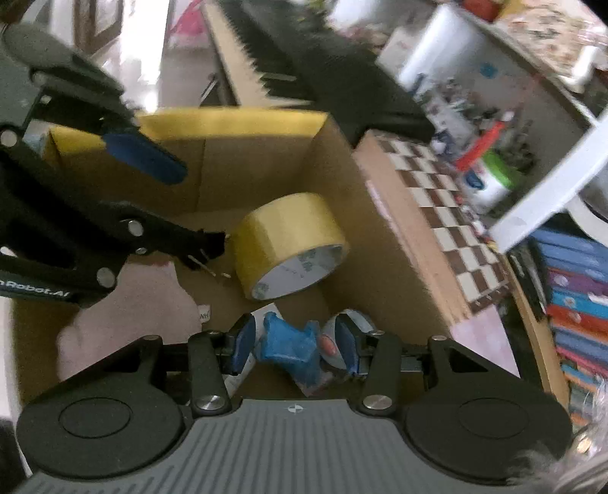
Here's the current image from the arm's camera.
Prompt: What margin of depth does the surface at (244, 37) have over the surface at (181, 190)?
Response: Just about 29 cm.

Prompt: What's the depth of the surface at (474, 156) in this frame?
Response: Around 37 cm.

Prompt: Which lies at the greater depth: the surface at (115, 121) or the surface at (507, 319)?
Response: It's the surface at (507, 319).

